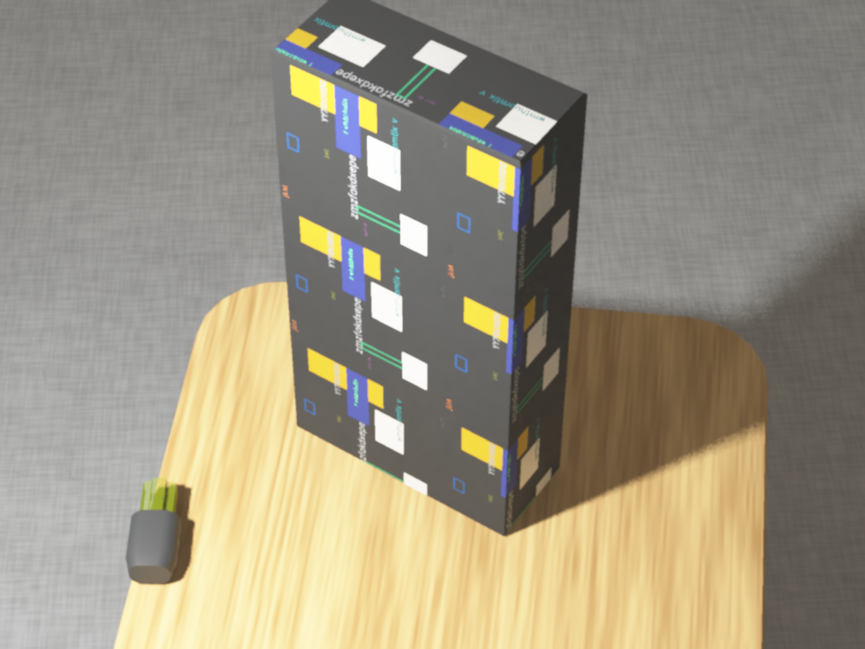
**Is the plug @ (154, 534) less than 45 in away from where the picture was taken? Write 1 for yes and 0 for no.**
1

**Is the box @ (428, 253) less than 60 in away from where the picture was taken? Write 1 for yes and 0 for no.**
1

**Is the point at (528, 528) less than 21 in away from where the picture was taken? Write 1 for yes and 0 for no.**
0

**Is the point at (462, 338) less than 12 in away from where the picture was taken? Write 1 for yes and 0 for no.**
0

**Is the point at (864, 211) less than 69 in away from where the picture was taken? Write 1 for yes and 0 for no.**
1

**Is the point at (130, 432) less than 21 in away from where the picture was taken? Write 1 for yes and 0 for no.**
0

**Judge whether the point at (634, 294) lies more than 28 in away from the camera. Write 1 for yes and 0 for no.**
1

